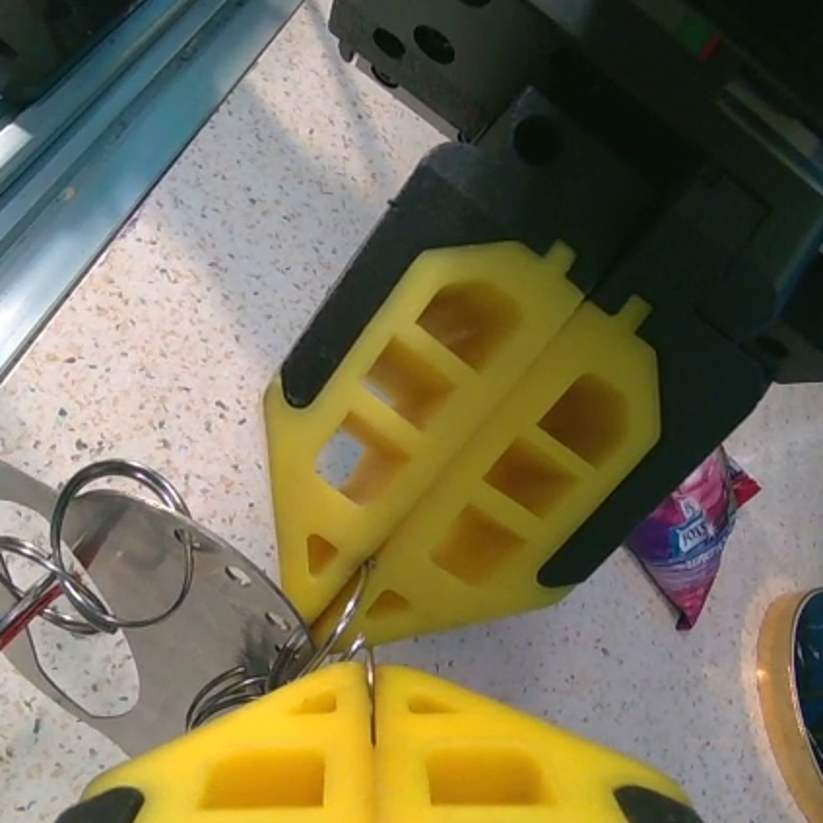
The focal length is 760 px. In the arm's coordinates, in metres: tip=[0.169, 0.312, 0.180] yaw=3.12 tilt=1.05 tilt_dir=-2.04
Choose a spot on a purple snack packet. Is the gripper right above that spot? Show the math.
Purple snack packet: at (678, 542)
Spot straight below the gripper: (23, 747)
Error right in the image ~ 0.308 m
Error up in the image ~ 0.105 m
Image right, in the arm's axes = (cos(yaw), sin(yaw)) = (cos(3.12), sin(3.12)) = (-1.000, 0.022)
Image up, in the arm's axes = (-sin(yaw), cos(yaw)) = (-0.022, -1.000)
Move = error right * image right + error up * image up = 0.308 * (-1.000, 0.022) + 0.105 * (-0.022, -1.000) = (-0.310, -0.098) m
Goal = tip + move = (0.169, 0.312) + (-0.310, -0.098) = (-0.141, 0.214) m
Length of the move = sqrt((-0.310)**2 + (-0.098)**2) = 0.325 m
Lined up (within 0.02 m)? 0.325 >= 0.02, so no
